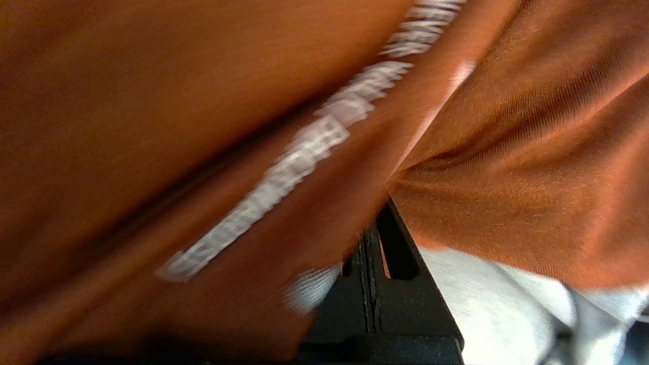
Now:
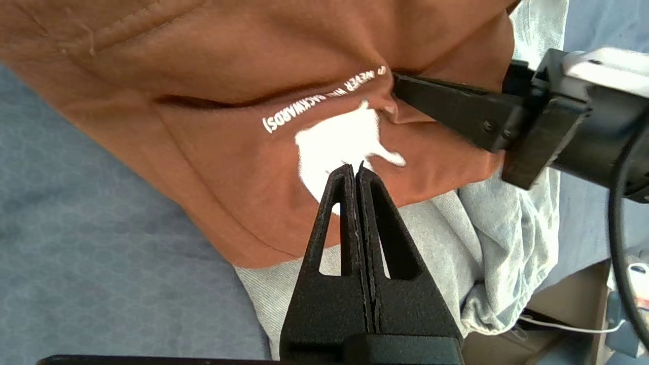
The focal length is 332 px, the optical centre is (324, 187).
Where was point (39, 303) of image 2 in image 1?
out of view
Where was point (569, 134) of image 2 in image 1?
out of view
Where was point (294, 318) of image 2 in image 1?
on the gripper
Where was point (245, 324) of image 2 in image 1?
out of view
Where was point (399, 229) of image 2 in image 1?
on the gripper
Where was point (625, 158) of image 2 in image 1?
out of view
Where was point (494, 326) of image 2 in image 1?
out of view
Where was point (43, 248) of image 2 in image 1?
out of view
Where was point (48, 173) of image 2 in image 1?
out of view
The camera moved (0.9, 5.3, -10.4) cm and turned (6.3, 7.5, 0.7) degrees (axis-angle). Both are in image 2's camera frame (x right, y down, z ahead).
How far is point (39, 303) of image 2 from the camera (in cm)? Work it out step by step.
Match in image 1: out of view, so can't triangulate
Estimated depth ≈ 14.3 cm
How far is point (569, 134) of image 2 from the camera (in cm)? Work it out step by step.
Match in image 1: out of view, so can't triangulate
Estimated depth ≈ 14.7 cm
